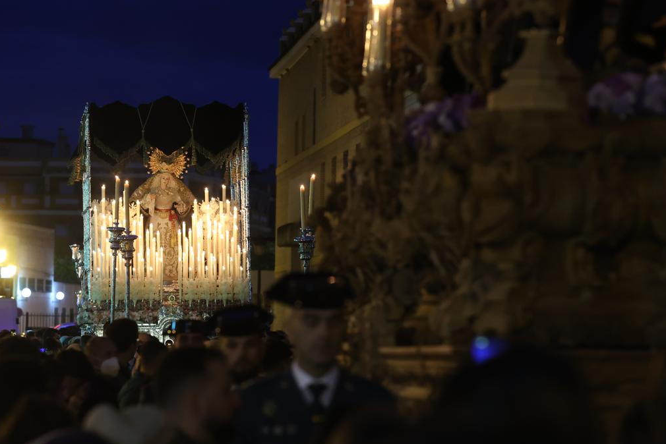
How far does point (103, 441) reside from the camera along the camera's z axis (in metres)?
5.72

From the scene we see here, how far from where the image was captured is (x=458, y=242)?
320 inches

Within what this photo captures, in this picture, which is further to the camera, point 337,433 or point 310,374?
point 310,374

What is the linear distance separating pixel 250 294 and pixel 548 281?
24.1m

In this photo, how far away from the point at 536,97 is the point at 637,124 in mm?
510

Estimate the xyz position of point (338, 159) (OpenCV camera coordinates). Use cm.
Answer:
(14, -160, 4339)

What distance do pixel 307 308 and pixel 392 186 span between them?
319 centimetres

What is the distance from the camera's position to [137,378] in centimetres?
1099

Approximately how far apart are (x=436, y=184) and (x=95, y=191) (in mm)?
38148

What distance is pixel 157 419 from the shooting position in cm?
584

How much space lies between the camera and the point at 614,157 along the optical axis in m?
8.14

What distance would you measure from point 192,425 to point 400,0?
4.37m

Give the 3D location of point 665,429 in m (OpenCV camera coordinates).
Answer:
(0.87, 0.54, 4.46)

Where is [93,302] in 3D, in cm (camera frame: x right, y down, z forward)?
(-428, 143, 3027)

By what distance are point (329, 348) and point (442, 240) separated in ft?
6.30

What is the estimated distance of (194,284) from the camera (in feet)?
102

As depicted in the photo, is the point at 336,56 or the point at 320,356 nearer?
the point at 320,356

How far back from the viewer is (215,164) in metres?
35.0

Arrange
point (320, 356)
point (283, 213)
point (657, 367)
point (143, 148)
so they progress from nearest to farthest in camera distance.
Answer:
point (657, 367)
point (320, 356)
point (143, 148)
point (283, 213)

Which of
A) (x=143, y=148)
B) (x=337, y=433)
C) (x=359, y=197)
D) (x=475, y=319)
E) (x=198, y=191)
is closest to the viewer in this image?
(x=337, y=433)

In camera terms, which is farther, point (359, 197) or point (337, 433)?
point (359, 197)

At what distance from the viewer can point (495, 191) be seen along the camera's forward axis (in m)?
7.95

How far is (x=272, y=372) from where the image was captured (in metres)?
10.2
